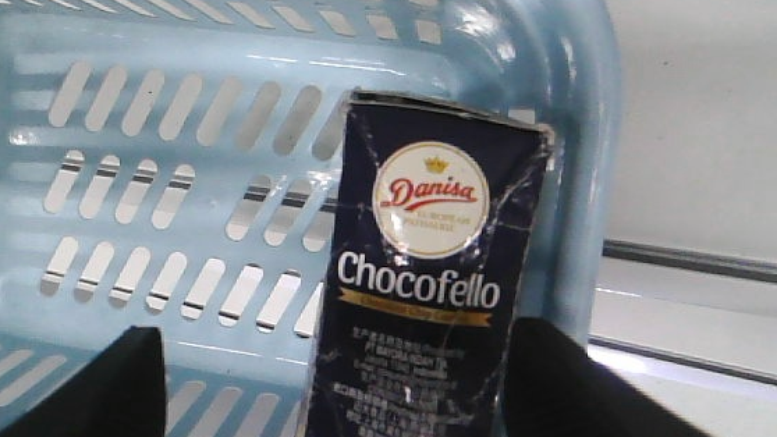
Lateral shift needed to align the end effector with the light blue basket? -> Estimate: 9.3cm left.
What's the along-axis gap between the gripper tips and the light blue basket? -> Estimated 21.1cm.
